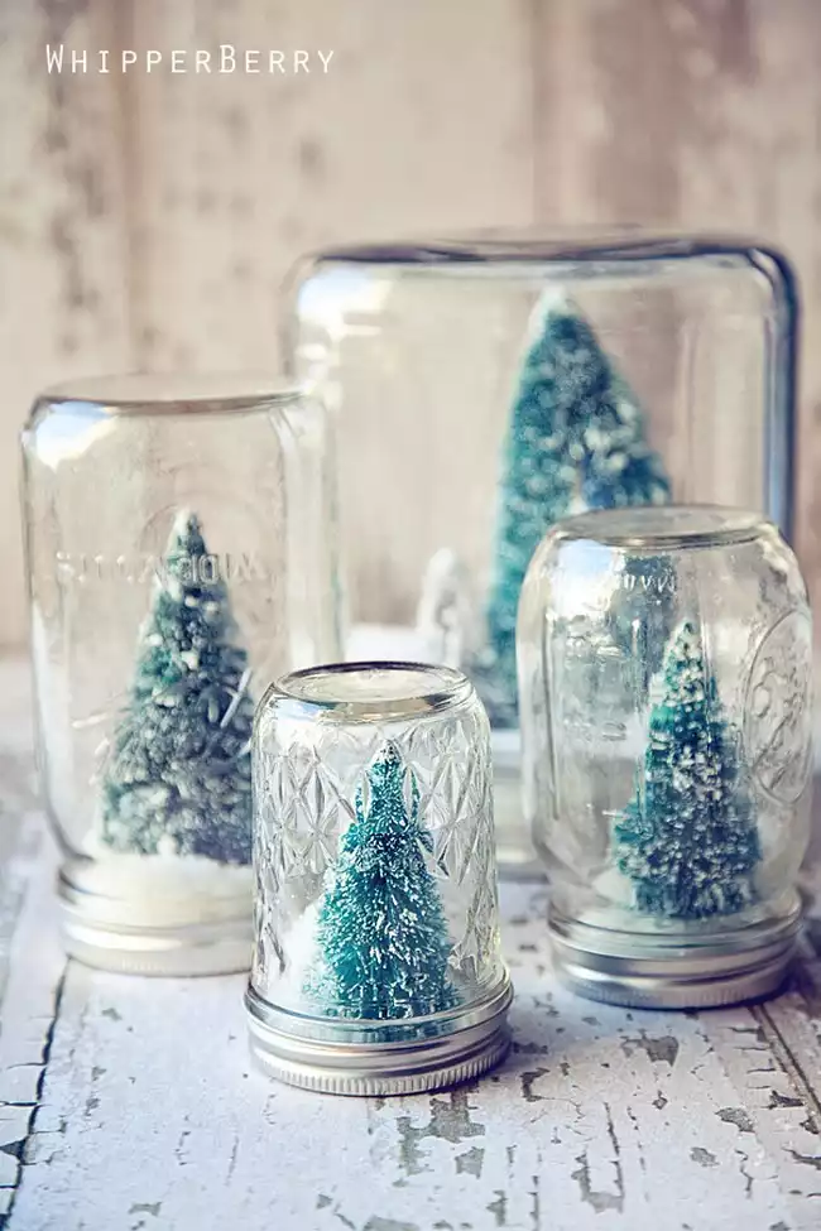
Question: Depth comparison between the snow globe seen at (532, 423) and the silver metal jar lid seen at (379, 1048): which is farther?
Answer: the snow globe

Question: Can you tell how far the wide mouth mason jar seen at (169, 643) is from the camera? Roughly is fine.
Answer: about 84cm

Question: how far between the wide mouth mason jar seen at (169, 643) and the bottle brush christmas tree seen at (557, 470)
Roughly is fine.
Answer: about 15cm

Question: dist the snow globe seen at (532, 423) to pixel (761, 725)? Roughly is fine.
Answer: about 15cm

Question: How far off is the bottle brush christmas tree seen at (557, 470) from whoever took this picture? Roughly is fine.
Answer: about 91cm

